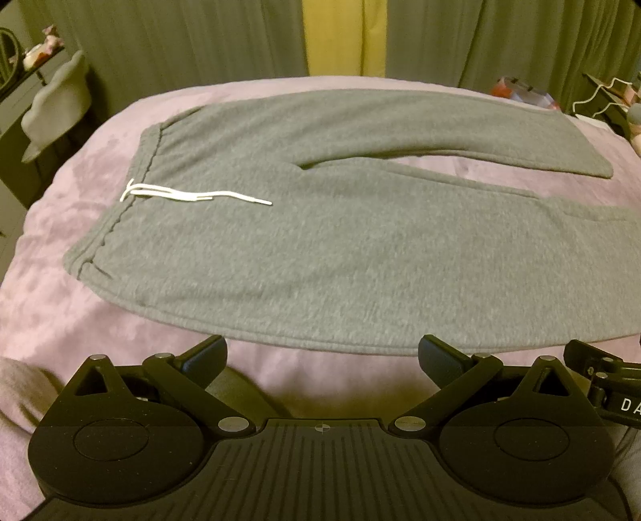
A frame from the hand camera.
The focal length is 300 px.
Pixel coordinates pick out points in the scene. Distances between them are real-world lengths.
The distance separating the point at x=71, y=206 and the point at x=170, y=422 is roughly 61.0 cm.
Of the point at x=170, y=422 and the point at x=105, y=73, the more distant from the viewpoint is the point at x=105, y=73.
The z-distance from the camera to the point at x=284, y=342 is 27.6 cm.
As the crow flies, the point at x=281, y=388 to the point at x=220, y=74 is 146.7 cm.
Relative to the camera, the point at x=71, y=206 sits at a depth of 42.6 cm.
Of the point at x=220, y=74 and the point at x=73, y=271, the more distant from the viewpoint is the point at x=220, y=74.
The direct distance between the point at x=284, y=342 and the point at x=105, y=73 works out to 183.5 cm.
